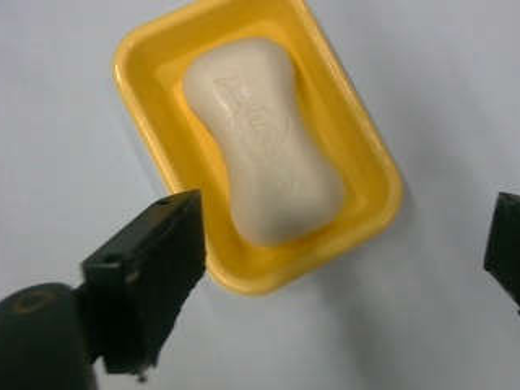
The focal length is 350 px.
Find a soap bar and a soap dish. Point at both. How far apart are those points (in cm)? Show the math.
Soap bar: at (239, 90), depth ~ 14.8 cm
Soap dish: at (251, 268), depth ~ 15.5 cm
Gap in the image plane ~ 7.6 cm
Depth gap = 15.5 - 14.8 = 0.7 cm
Total distance = sqrt(gap in the image plane**2 + depth gap**2) = sqrt(7.6**2 + 0.7**2) = 7.6 cm
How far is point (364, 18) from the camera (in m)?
0.201
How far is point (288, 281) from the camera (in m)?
0.151
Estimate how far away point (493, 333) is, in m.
0.191
